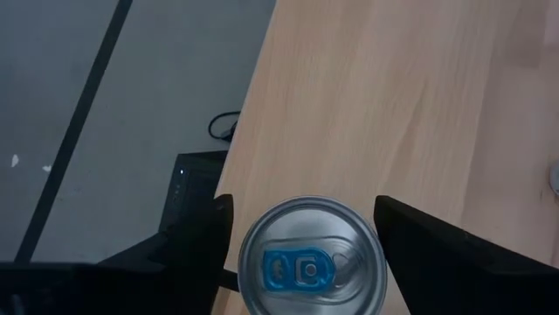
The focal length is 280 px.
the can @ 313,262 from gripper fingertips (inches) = 1.2
